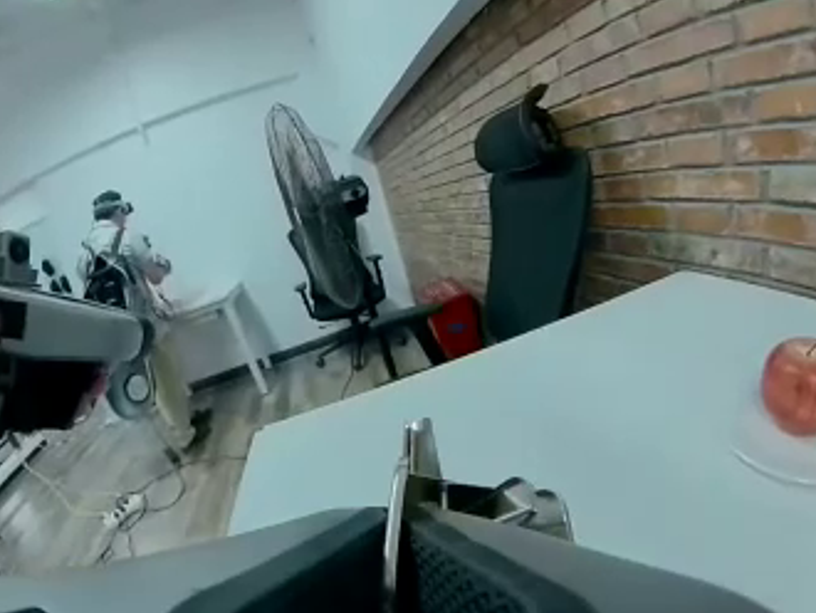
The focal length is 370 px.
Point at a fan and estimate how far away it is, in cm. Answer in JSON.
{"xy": [325, 208], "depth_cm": 131.2}
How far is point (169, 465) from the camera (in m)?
1.988
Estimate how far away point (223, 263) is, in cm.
276.4
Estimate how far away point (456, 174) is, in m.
1.459
